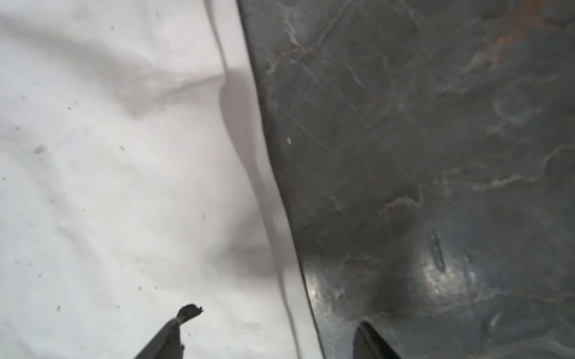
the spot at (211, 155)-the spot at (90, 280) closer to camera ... The spot at (211, 155)
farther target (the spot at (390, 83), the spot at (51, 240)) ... The spot at (51, 240)
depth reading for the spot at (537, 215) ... 9 cm
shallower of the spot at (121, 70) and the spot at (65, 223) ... The spot at (121, 70)
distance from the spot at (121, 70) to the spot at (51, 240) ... 11 cm
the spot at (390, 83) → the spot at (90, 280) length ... 18 cm
